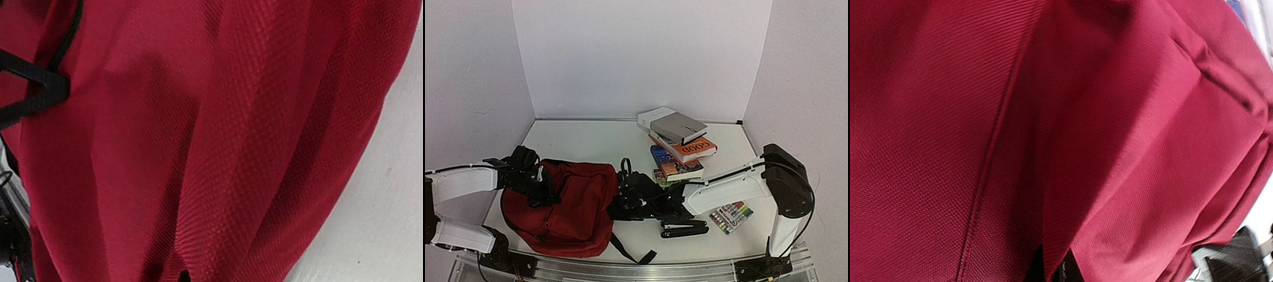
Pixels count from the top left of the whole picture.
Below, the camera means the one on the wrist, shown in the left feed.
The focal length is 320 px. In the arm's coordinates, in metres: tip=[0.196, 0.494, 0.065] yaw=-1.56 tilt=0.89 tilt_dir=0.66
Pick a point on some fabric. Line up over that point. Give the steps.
Fabric: pixel (226, 131)
Going straight down, the gripper lands at: (298, 244)
Error right in the image ≈ 0.017 m, ignoring height (the point only appears left of the landing spot because of the viewpoint)
Error up in the image ≈ 0.045 m
Image right, in the arm's axes = (cos(yaw), sin(yaw)) = (cos(-1.56), sin(-1.56)) = (0.011, -1.000)
Image up, in the arm's axes = (-sin(yaw), cos(yaw)) = (1.000, 0.011)
Move = error right × image right + error up × image up = 0.017 × (0.011, -1.000) + 0.045 × (1.000, 0.011) = (0.045, -0.017) m
Target = tip + move = (0.196, 0.494) + (0.045, -0.017) = (0.241, 0.477) m
Length of the move = √(0.045² + (-0.017)²) = 0.048 m
Lined up before moving (within 0.02 m)? 0.048 ≥ 0.02, so no
